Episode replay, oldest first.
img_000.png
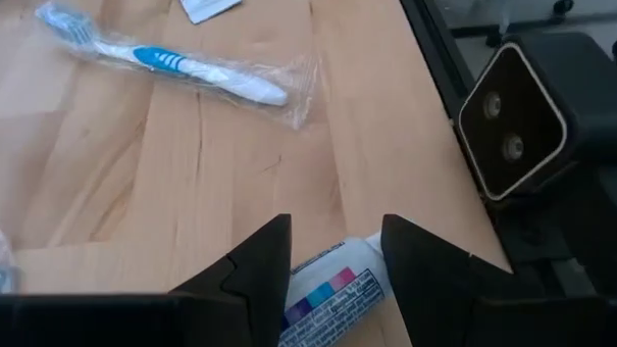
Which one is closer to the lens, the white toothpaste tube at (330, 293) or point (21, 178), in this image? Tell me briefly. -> Pretty sure it's the white toothpaste tube at (330, 293).
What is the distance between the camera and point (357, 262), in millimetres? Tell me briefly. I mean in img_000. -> Somewhere near 112 mm.
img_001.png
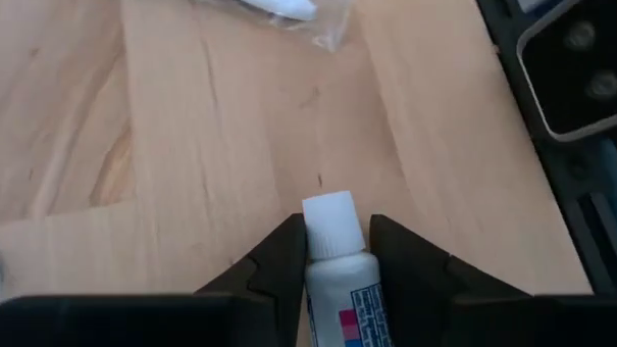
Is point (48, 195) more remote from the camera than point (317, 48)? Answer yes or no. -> no
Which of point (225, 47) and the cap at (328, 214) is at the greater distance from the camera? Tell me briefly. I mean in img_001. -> Point (225, 47) is the more distant one.
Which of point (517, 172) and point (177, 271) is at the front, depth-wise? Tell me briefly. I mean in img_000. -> Point (517, 172) is the nearer one.
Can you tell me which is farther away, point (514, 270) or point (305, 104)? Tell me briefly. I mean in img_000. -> Point (305, 104) is further away.
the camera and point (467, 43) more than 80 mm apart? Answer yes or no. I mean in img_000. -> yes
